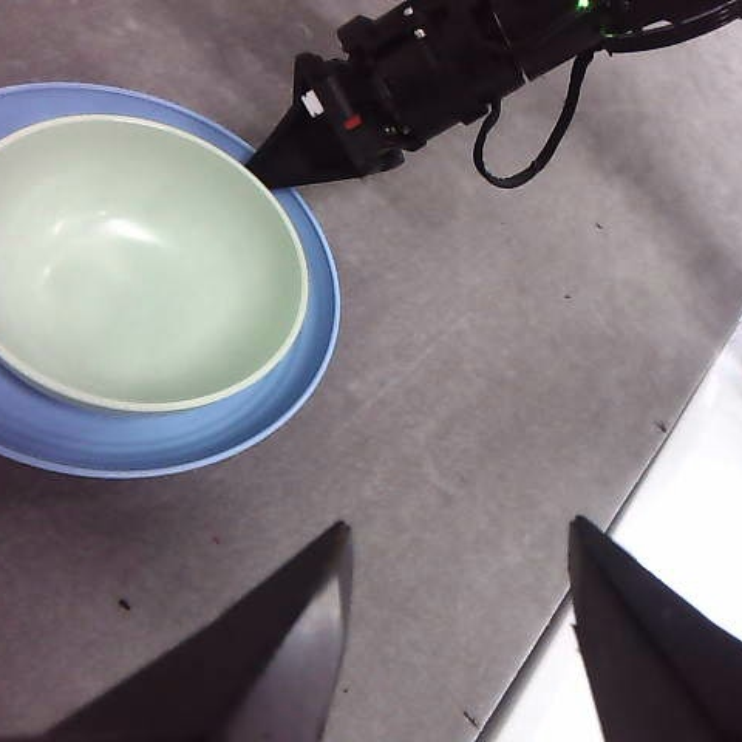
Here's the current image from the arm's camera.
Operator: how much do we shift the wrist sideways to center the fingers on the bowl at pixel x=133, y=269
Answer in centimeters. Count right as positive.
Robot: -15.4
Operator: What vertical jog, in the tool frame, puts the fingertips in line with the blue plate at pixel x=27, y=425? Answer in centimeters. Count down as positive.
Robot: 4.1
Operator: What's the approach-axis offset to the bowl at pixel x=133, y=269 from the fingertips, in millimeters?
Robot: 219
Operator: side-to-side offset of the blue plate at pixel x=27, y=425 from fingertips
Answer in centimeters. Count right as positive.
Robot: -16.5
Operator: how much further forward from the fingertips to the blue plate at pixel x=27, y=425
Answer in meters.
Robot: 0.137
